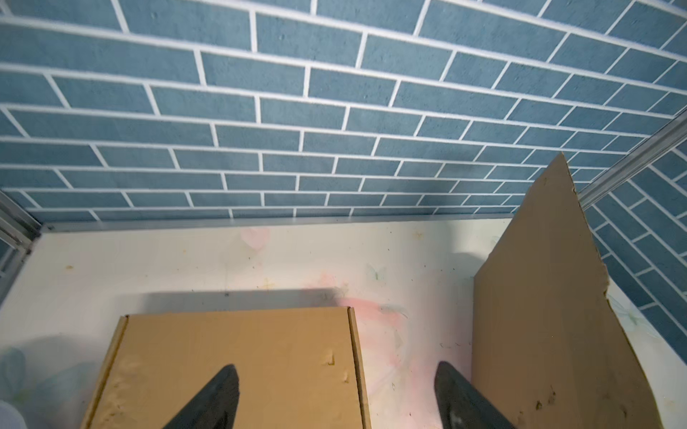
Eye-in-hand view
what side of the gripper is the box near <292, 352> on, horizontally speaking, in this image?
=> left
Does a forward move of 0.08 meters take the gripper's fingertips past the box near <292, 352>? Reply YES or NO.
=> NO
